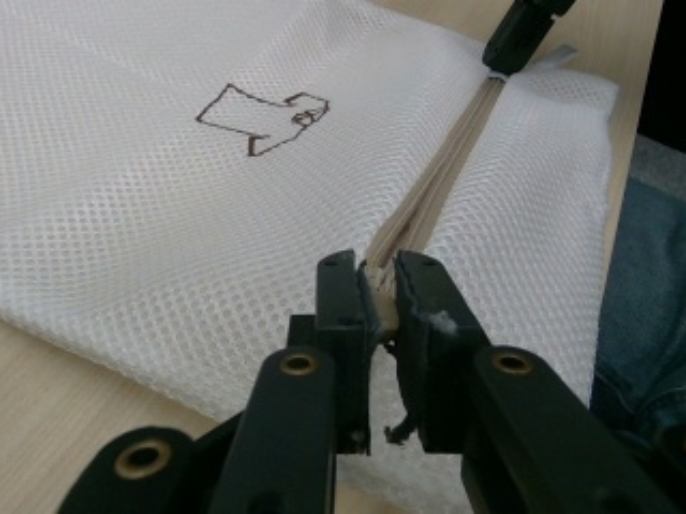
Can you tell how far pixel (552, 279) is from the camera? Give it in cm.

20.2 cm

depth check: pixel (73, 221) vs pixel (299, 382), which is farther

Pixel (73, 221)

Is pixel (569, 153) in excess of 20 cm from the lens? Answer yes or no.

Yes

